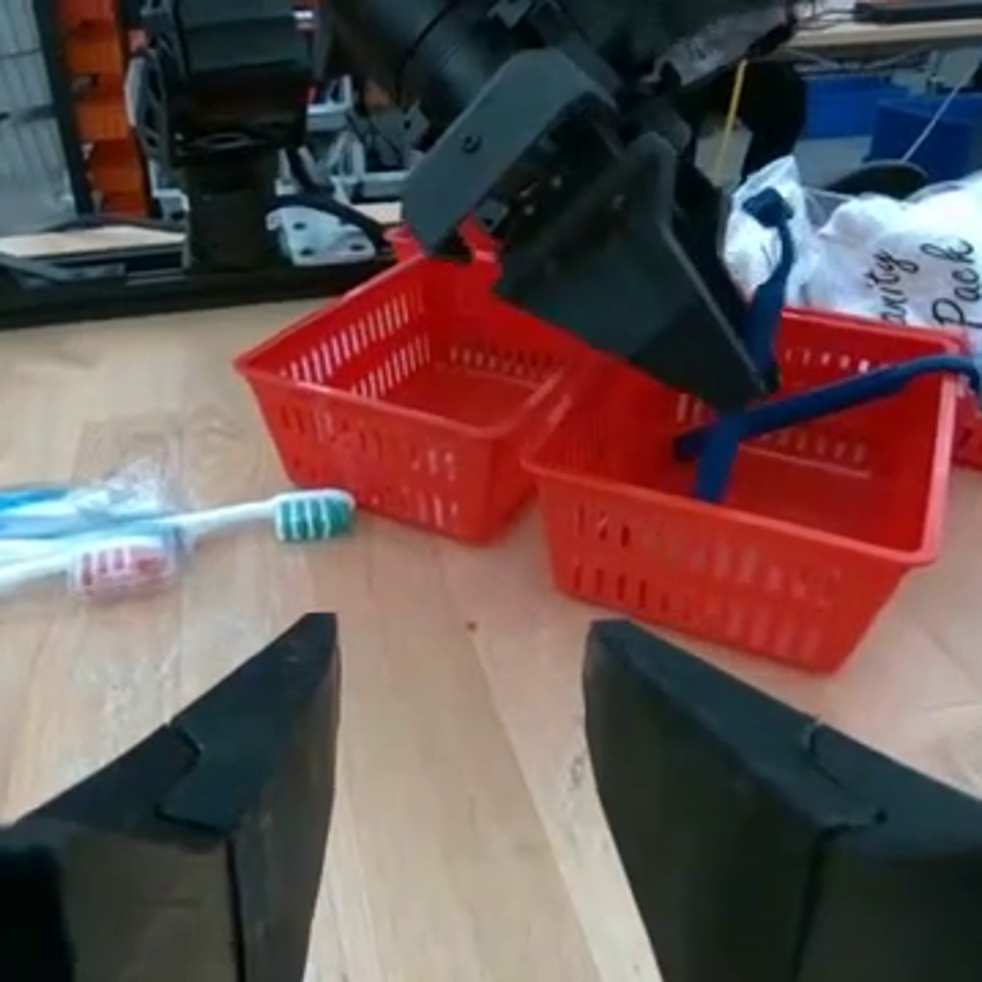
| fingertip-to-toothbrush at (108, 564) distance | 22.5 cm |
